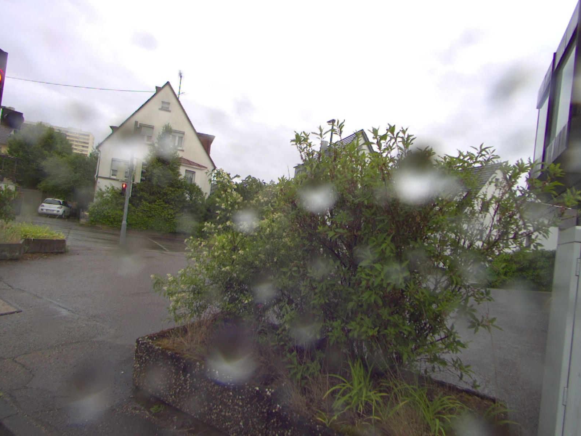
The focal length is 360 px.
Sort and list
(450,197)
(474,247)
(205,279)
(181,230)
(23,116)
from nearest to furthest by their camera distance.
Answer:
1. (450,197)
2. (474,247)
3. (23,116)
4. (205,279)
5. (181,230)

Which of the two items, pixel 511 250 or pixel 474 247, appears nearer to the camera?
pixel 511 250

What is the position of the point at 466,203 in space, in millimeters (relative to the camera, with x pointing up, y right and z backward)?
(94, 1169, -2438)

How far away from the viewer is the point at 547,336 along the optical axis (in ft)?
19.4

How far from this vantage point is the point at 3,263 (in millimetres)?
6560

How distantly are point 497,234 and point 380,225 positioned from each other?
74cm

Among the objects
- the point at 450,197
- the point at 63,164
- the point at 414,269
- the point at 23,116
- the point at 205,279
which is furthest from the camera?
the point at 63,164

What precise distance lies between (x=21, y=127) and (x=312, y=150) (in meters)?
5.33

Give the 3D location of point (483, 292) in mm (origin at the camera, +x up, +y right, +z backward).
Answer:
(-440, 1182, -2236)

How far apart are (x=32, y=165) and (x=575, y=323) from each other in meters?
42.9

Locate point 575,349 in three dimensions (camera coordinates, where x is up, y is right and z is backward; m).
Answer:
(-1.84, 4.12, -5.29)

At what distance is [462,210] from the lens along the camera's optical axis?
6.94 feet

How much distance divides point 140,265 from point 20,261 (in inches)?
91.6

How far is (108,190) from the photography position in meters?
25.8

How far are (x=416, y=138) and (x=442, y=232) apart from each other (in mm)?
589

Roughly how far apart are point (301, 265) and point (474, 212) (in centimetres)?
125

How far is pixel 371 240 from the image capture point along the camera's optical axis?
2.15m

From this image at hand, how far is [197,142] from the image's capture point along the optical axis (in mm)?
27931

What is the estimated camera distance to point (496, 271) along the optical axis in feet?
8.33

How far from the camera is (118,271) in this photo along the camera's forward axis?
737 centimetres

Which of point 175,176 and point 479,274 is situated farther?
point 175,176

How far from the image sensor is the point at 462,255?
2.41 meters
